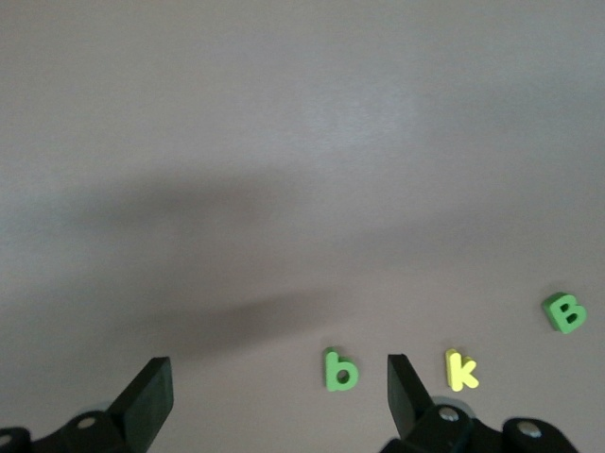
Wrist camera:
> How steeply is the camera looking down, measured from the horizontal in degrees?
79
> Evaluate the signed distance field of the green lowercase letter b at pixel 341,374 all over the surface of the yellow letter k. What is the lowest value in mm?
72
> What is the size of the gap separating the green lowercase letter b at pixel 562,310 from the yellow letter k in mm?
70
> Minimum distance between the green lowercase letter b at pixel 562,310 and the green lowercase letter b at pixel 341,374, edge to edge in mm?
158
